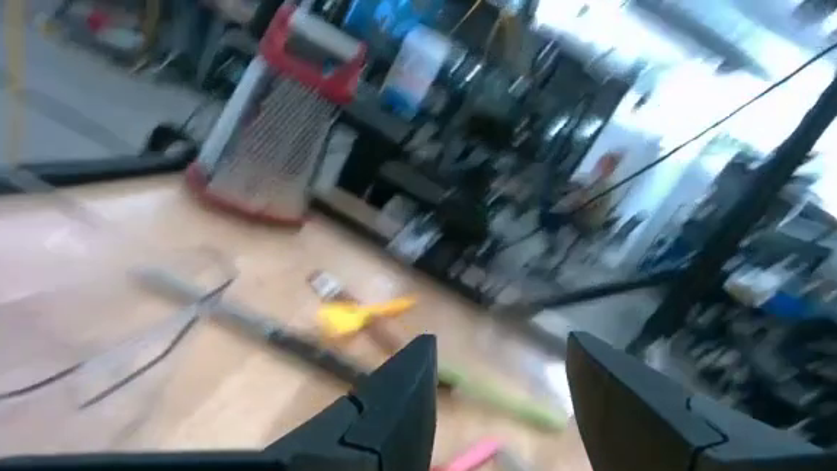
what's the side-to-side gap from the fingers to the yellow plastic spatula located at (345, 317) 12.7 cm left, approximately.
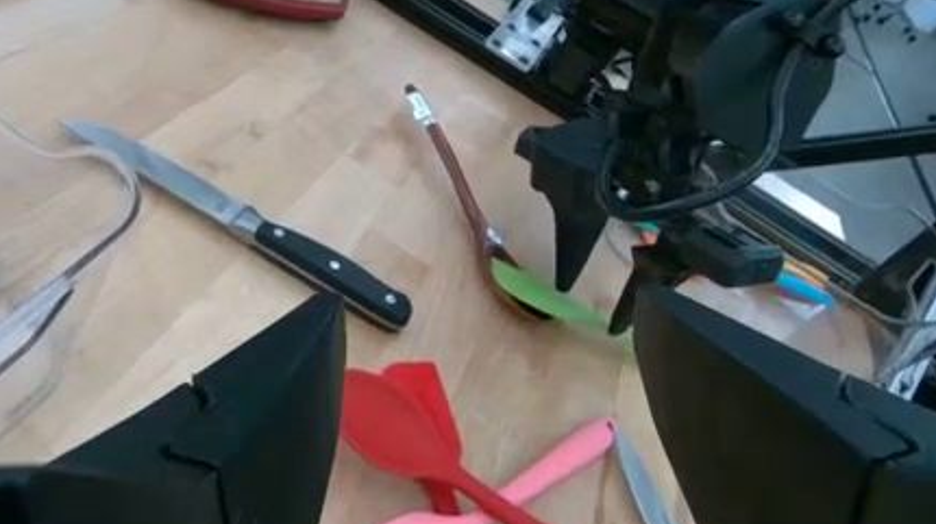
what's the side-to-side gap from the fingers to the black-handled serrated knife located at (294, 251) 8.0 cm left, approximately.
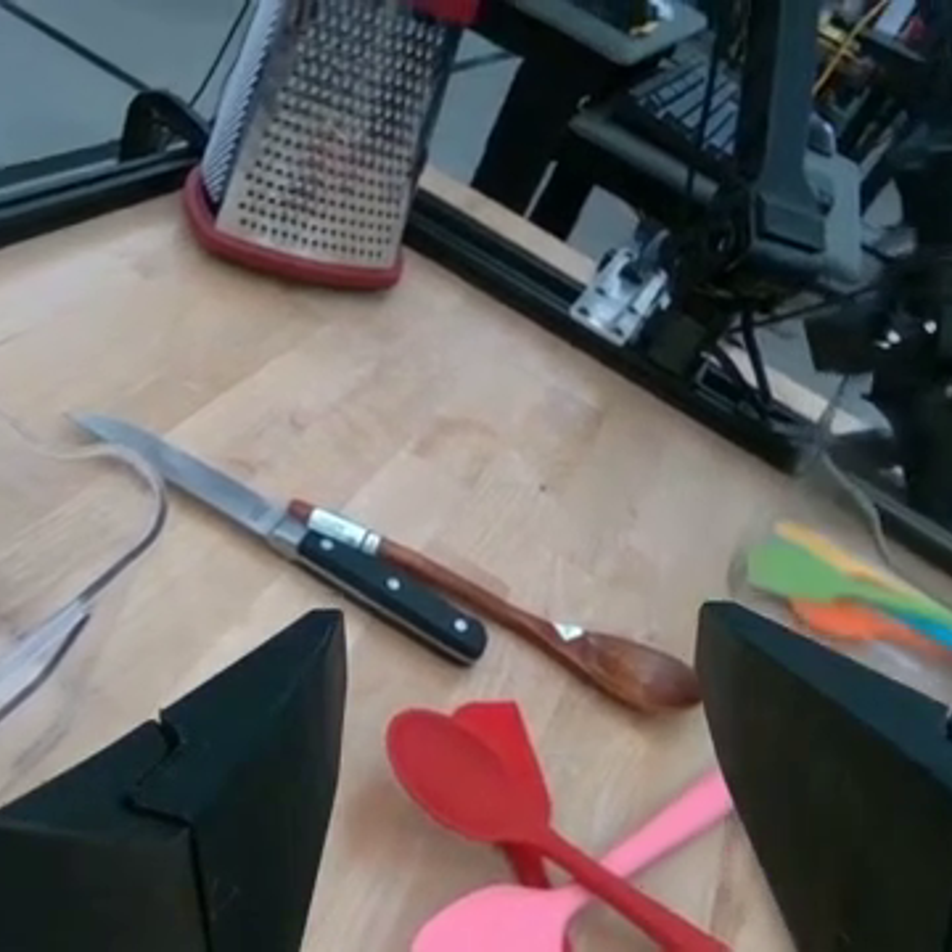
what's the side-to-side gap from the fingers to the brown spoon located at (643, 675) 9.1 cm right, approximately.
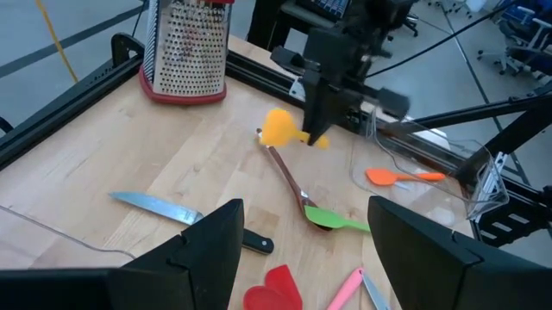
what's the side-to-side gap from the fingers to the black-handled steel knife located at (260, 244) 3.5 cm left, approximately.
